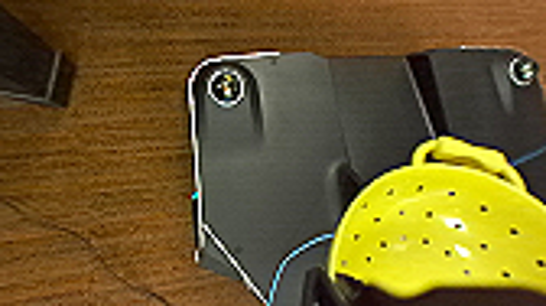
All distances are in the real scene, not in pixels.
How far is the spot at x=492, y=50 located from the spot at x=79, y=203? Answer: About 89.5 centimeters.
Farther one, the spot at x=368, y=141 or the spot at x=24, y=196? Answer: The spot at x=24, y=196.
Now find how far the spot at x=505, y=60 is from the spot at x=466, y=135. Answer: About 17.8 centimeters.
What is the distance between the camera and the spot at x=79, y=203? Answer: About 65.1 centimeters.
